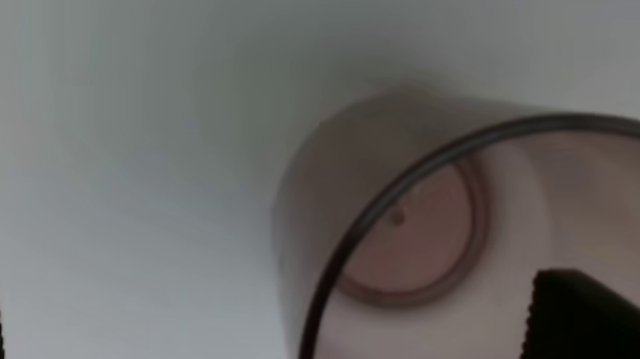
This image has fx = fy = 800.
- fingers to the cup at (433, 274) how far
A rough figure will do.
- around 9 cm
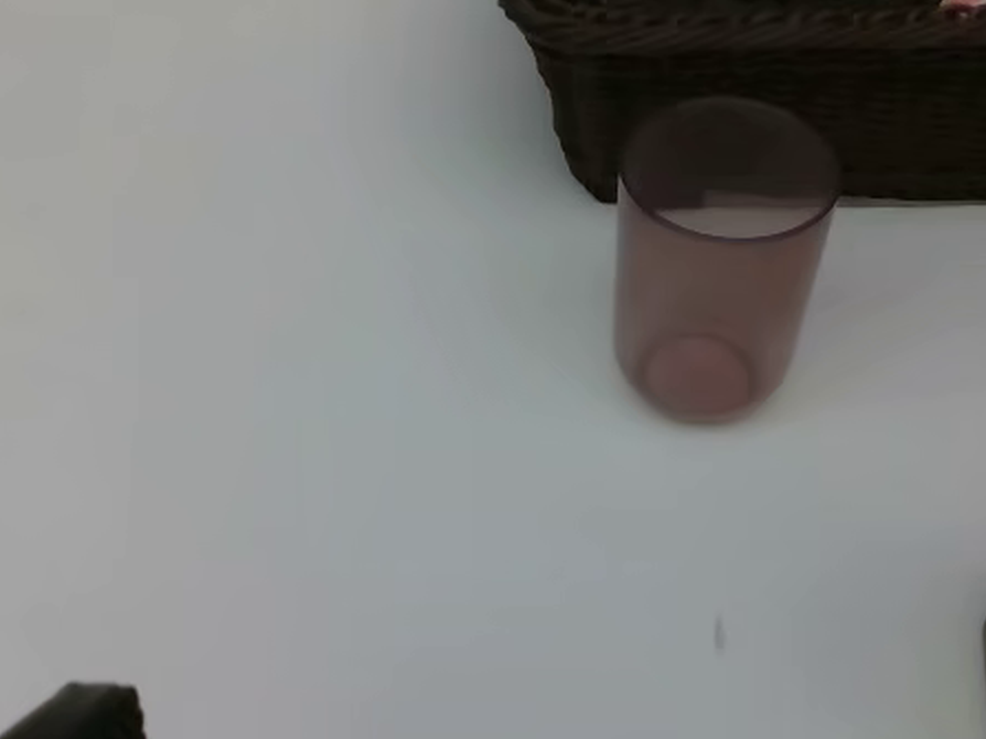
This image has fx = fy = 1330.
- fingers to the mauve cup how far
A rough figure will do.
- around 29 cm
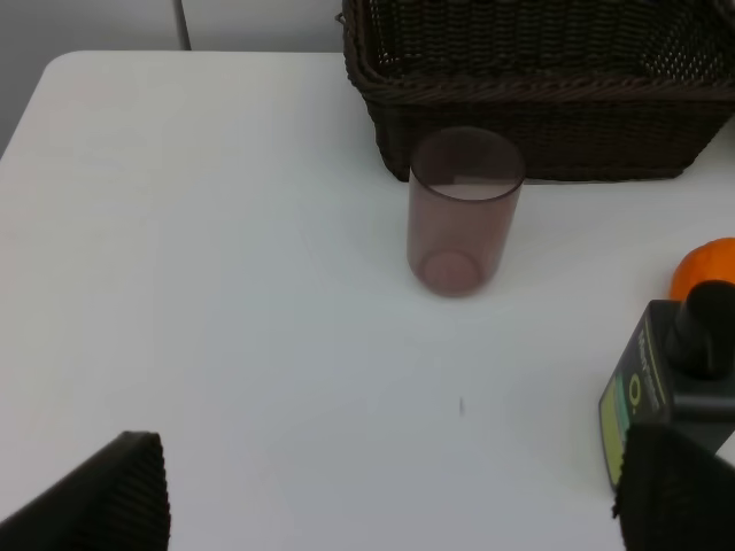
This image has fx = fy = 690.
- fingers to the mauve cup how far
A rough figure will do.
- around 29 cm
